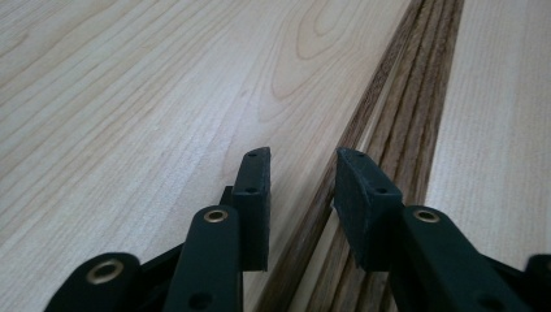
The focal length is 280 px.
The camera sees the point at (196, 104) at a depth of 13.2cm.
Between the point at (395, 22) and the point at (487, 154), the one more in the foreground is the point at (487, 154).
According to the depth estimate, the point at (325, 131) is 13.0cm from the camera.
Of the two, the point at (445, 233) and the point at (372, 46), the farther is the point at (372, 46).
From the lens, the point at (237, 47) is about 15.0cm away.
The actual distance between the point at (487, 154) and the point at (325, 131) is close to 7.7cm.
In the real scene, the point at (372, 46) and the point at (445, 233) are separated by 12.4cm, point to point.
